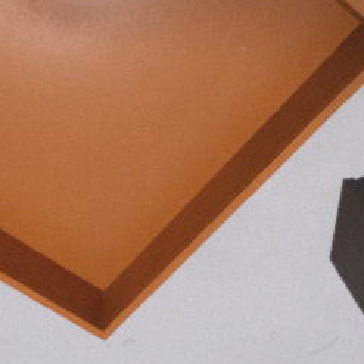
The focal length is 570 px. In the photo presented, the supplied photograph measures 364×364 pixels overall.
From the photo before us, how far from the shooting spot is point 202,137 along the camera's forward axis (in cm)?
25.0

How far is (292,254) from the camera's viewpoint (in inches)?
11.38

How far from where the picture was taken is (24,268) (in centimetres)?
25.2

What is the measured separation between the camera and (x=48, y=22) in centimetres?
21.7

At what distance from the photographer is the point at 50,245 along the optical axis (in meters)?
0.27

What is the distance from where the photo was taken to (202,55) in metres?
0.23
